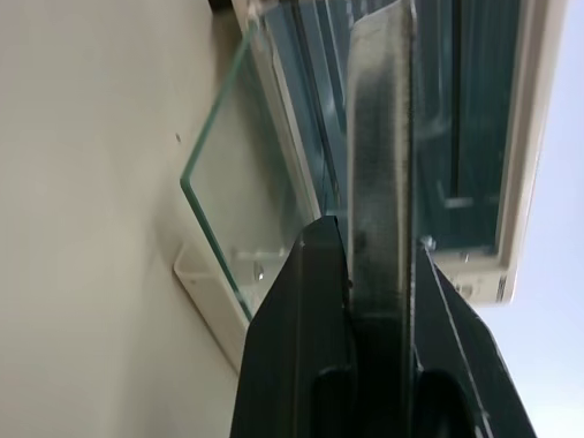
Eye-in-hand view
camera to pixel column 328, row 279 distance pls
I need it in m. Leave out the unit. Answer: 0.070
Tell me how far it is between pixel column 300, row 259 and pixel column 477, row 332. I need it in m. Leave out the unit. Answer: 0.029
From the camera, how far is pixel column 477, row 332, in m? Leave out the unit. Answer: 0.064
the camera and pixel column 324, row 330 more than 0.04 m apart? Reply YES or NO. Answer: YES
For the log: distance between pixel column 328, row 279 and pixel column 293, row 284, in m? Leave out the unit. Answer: 0.006
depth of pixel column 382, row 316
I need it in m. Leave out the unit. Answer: 0.061
